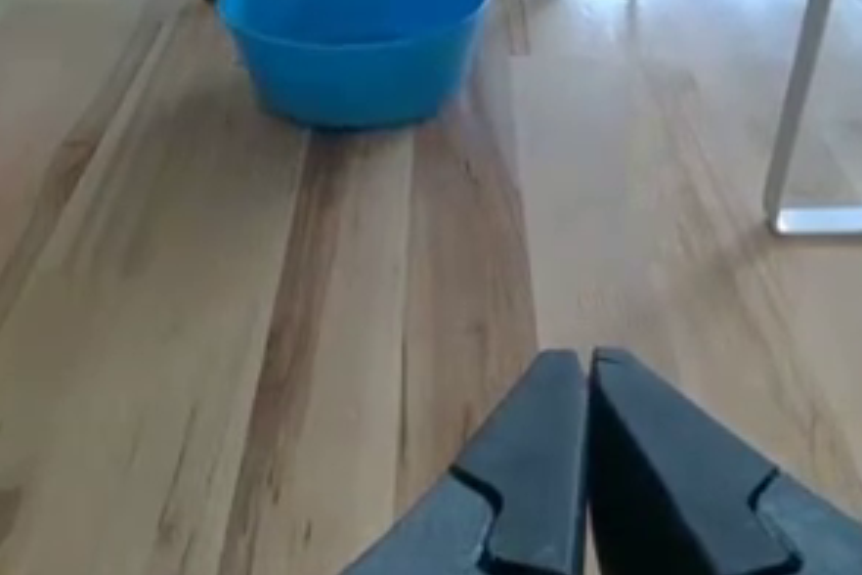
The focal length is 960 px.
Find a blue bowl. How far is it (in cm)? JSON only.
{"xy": [329, 60], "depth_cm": 37.9}
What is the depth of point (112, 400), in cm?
28.7
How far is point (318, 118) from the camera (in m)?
0.406
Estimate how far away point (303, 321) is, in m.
0.316
